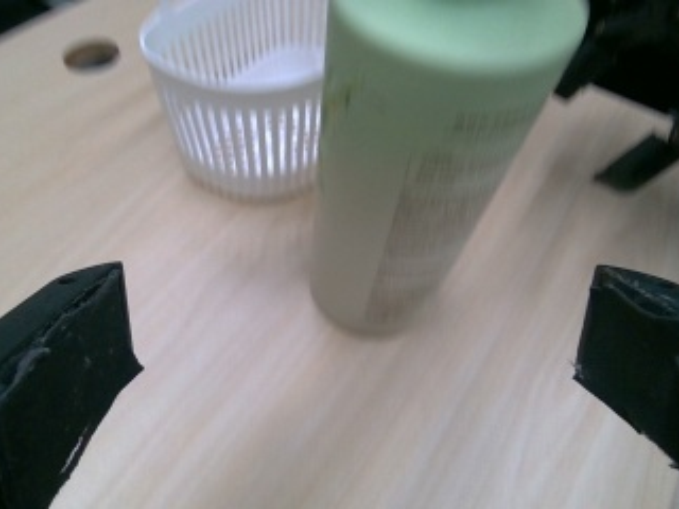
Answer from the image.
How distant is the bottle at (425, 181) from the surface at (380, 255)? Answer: Roughly 5.4 cm.
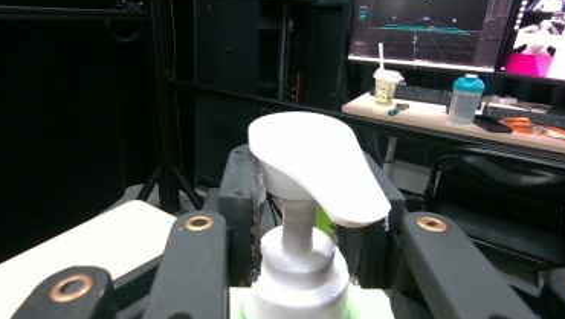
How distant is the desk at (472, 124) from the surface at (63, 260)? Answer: Roughly 118.4 cm.
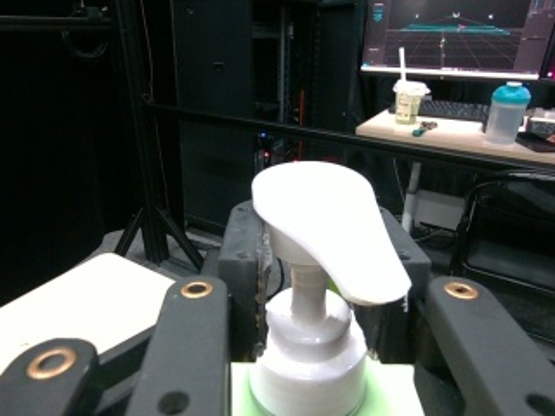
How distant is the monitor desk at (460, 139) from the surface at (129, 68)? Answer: Roughly 115.9 cm.
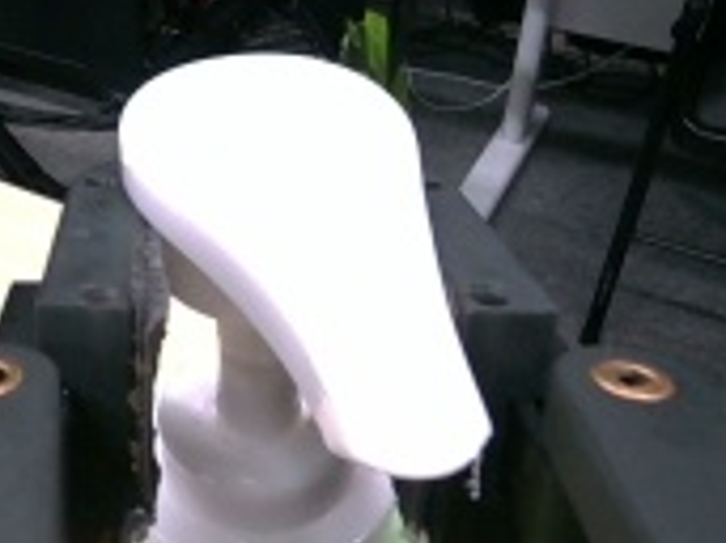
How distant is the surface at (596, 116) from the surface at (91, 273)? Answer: Roughly 189.1 cm.
